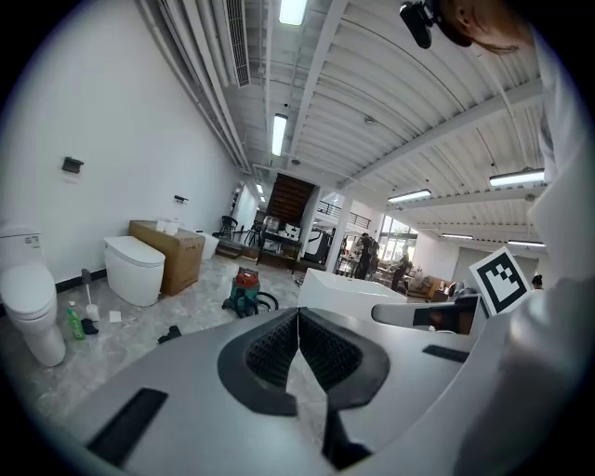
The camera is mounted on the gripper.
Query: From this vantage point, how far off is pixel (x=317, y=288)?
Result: ~5.4 feet
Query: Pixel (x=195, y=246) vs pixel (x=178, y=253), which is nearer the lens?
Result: pixel (x=178, y=253)
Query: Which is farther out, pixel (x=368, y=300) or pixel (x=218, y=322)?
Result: pixel (x=368, y=300)
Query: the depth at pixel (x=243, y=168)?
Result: ~13.4 feet
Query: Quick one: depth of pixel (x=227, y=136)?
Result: ~7.4 feet
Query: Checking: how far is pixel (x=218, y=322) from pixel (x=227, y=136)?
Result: ~10.3 feet
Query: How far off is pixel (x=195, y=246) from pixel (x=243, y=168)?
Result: ~11.7 feet
